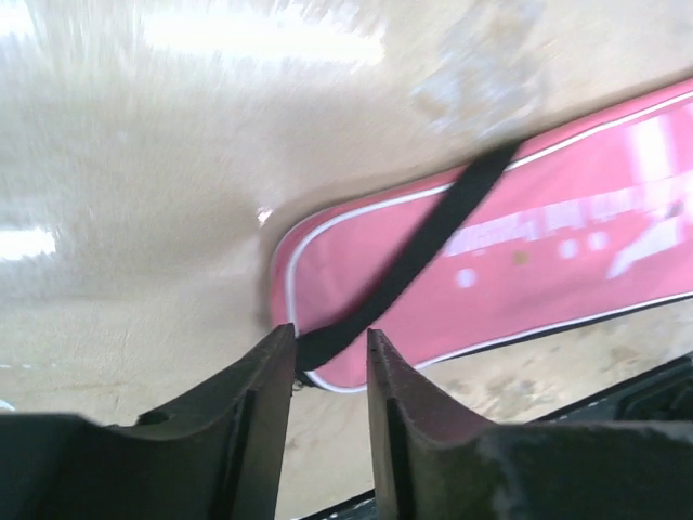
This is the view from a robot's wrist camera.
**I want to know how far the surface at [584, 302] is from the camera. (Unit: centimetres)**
29.3

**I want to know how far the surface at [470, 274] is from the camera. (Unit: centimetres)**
22.8

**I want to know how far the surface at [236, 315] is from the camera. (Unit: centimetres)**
20.9

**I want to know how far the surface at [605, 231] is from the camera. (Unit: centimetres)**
26.7

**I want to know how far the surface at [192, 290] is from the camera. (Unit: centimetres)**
19.5

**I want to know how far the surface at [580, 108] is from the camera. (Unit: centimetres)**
26.5

